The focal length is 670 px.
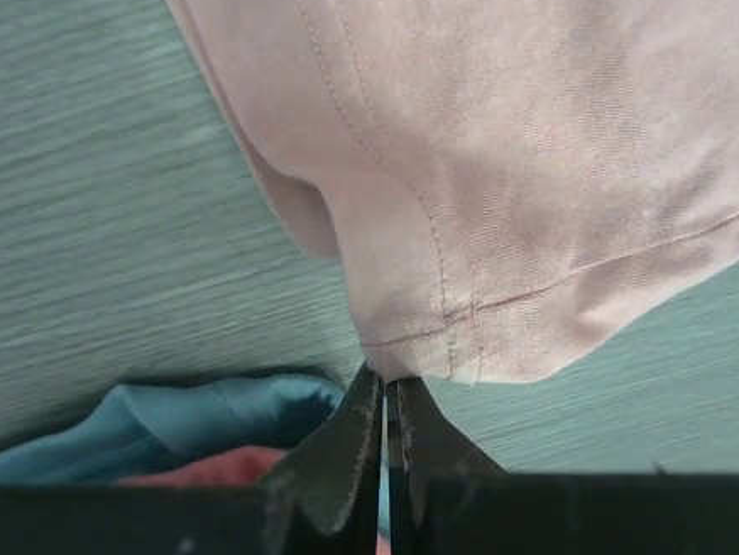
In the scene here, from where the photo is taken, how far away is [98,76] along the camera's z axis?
129mm

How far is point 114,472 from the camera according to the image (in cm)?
19.9

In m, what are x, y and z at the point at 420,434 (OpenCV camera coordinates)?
(0.008, 0.023, 0.098)

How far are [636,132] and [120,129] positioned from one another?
0.365 ft

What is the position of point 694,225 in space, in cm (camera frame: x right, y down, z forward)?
(8.4, -1.3, 16.8)

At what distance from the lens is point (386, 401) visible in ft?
0.388

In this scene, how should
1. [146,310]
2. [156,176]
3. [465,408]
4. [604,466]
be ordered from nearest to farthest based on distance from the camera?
[156,176]
[146,310]
[465,408]
[604,466]

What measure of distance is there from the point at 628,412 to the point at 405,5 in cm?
17.5

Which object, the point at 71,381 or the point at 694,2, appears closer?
the point at 694,2

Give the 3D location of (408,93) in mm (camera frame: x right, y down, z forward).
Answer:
(8, -37, 136)

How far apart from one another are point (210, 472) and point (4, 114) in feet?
0.333

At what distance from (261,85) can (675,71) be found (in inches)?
3.44

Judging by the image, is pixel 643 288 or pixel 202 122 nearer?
pixel 202 122

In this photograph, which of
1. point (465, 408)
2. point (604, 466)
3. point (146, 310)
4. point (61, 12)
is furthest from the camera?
point (604, 466)

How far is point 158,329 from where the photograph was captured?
6.99 inches

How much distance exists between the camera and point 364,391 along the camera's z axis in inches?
4.79

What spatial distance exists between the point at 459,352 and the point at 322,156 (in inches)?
2.41

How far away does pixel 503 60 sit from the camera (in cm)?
13.4

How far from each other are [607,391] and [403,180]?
0.413ft

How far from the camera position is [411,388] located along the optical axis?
12.2 centimetres

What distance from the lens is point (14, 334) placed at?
0.172m

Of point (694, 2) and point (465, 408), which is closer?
point (694, 2)

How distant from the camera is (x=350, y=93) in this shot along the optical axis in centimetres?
13.5
